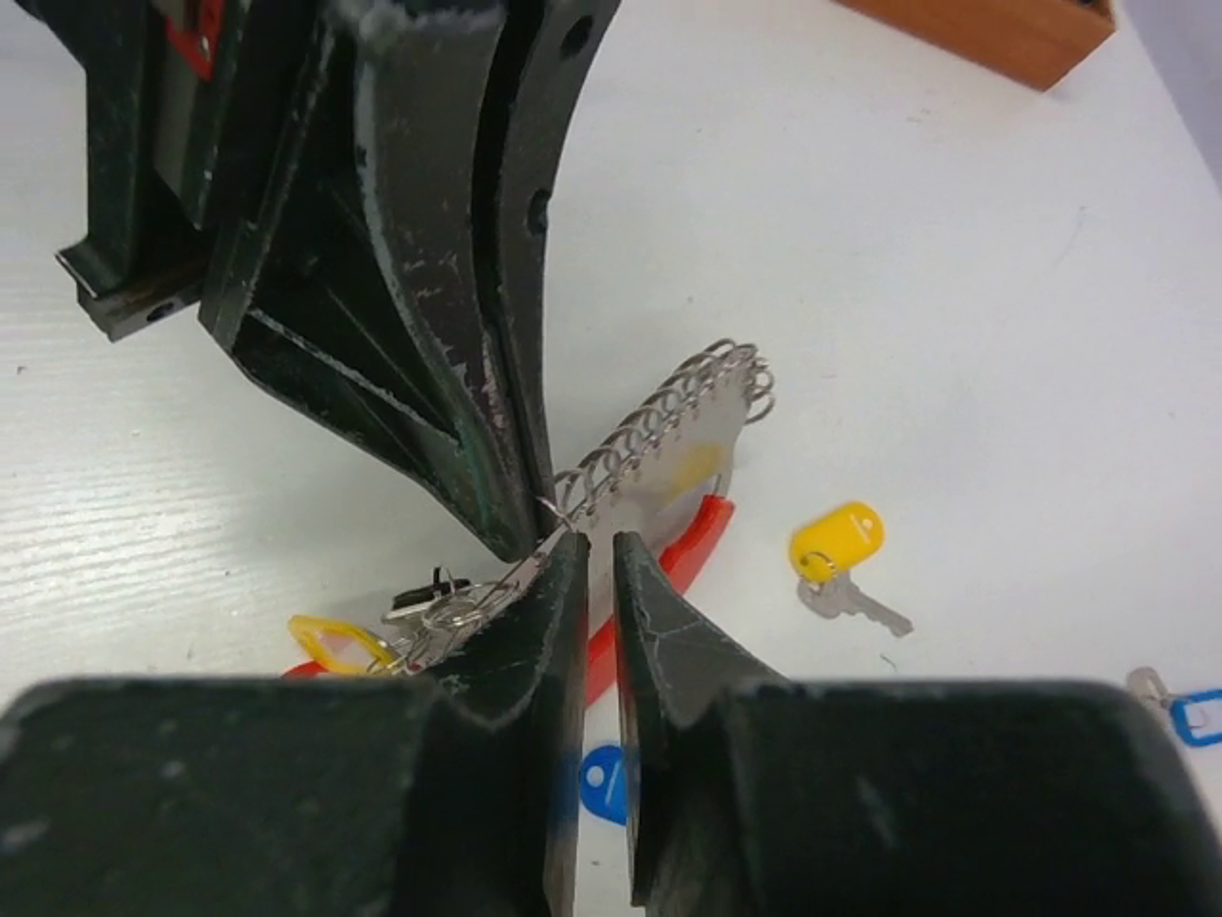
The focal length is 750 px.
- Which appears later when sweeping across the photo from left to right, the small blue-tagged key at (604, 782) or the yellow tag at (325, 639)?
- the small blue-tagged key
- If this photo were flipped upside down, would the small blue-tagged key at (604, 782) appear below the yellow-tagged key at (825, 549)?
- no
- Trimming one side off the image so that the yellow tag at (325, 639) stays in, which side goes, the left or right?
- right
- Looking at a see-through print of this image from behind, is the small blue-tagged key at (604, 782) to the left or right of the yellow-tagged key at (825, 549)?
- right
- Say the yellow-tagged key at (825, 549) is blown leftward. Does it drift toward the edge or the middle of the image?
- the middle
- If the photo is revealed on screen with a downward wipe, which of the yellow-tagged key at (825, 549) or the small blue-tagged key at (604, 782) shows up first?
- the yellow-tagged key
